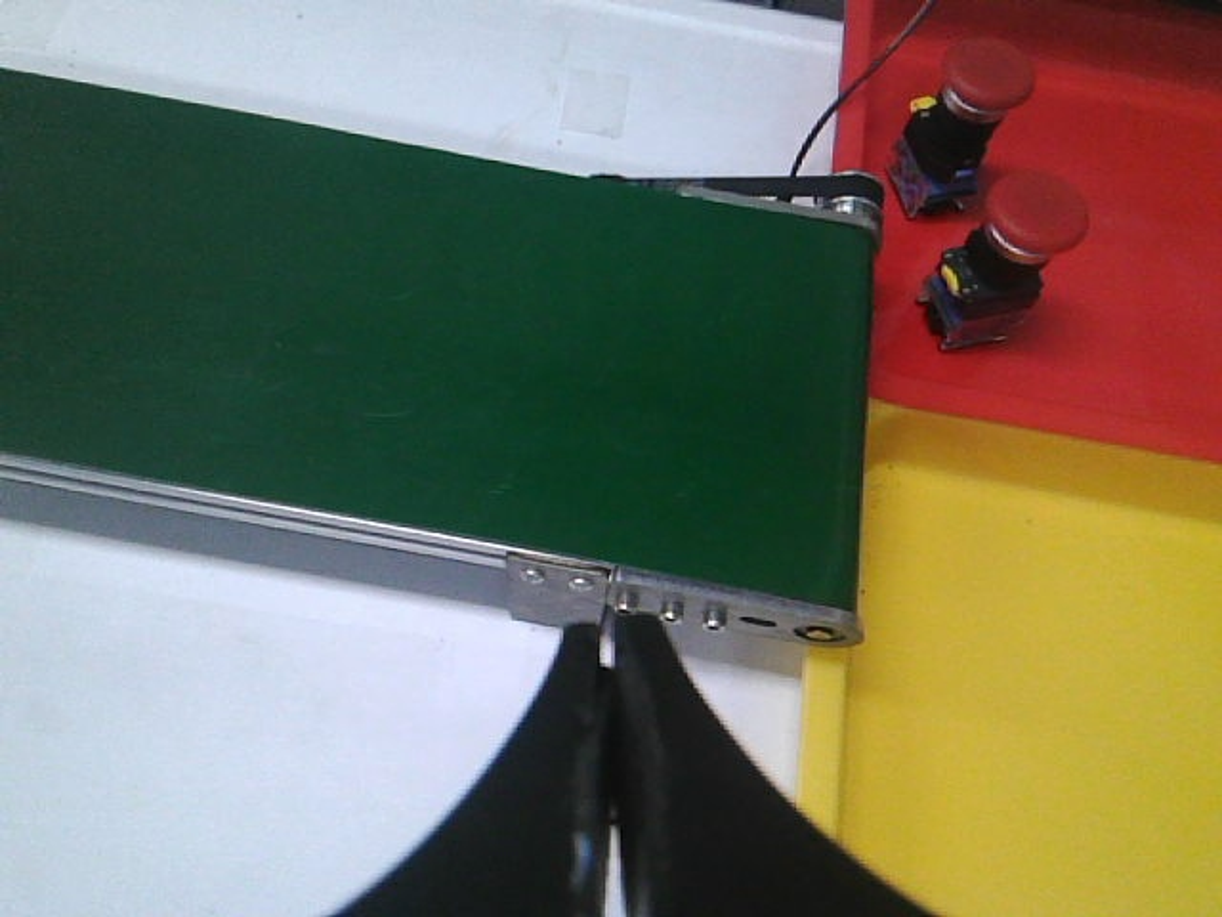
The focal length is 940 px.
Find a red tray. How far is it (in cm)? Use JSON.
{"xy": [1114, 362], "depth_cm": 42.0}
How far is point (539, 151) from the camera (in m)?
0.449
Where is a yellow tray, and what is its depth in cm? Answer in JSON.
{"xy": [1024, 763], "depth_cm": 34.1}
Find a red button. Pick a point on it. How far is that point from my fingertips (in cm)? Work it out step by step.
Where the fingertips would meet: pixel (628, 694), depth: about 11.7 cm
Red button: pixel (986, 71), depth: about 38.8 cm
Ahead = object depth - fingertip depth = 38.8 - 11.7 = 27.1 cm
Right of the fingertips: about 15.3 cm
Down from the fingertips: about -18.1 cm
Distance = sqrt(ahead^2 + right^2 + down^2) = sqrt(27.1^2 + 15.3^2 + (-18.1)^2) = 36.0 cm
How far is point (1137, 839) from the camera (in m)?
0.332
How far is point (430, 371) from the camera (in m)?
0.317
